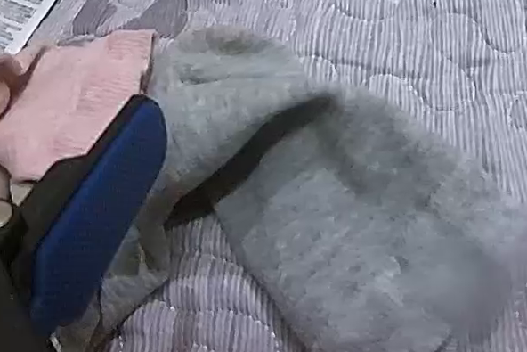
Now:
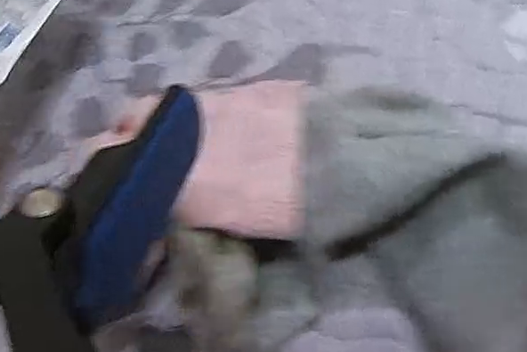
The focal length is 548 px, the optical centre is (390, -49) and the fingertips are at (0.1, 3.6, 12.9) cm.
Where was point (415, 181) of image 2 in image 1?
[231, 127]
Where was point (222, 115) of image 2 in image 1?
[63, 68]
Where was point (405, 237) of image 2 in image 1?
[241, 196]
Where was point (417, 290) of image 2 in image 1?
[253, 255]
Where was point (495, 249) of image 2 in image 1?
[331, 208]
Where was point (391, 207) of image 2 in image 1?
[207, 157]
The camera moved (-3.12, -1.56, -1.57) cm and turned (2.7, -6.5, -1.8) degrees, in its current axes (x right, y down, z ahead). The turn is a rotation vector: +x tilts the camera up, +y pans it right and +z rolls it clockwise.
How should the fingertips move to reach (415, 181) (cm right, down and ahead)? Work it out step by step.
Match in image 1: (231, 127)
Lens distortion: too large to triangulate
Depth by eye ≈ 13.9 cm
Right of the camera ≈ 0.7 cm
Down from the camera ≈ 6.2 cm
From the fingertips = (right, down, depth) − fingertips = (0.7, 6.2, 13.9) − (0.1, 3.6, 12.9) = (0.6, 2.6, 1.0) cm
Between the fingers? no
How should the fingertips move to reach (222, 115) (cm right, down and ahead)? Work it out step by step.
Match in image 1: (63, 68)
Lens distortion: too large to triangulate
Depth by eye ≈ 18.5 cm
Right of the camera ≈ -6.1 cm
Down from the camera ≈ 5.9 cm
From the fingertips = (right, down, depth) − fingertips = (-6.1, 5.9, 18.5) − (0.1, 3.6, 12.9) = (-6.2, 2.3, 5.6) cm
Between the fingers? no
